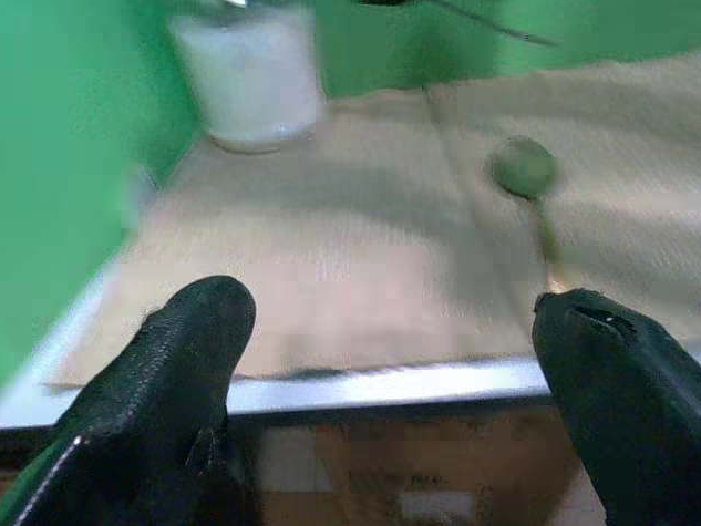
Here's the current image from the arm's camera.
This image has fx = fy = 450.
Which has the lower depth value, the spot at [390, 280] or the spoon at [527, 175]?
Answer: The spot at [390, 280]
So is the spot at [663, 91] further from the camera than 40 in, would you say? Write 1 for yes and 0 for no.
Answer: 0
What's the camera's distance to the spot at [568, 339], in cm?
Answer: 8 cm
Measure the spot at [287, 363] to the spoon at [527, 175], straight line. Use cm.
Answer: 21 cm
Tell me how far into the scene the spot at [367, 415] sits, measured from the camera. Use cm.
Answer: 21 cm
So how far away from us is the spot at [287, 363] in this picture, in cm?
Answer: 23 cm
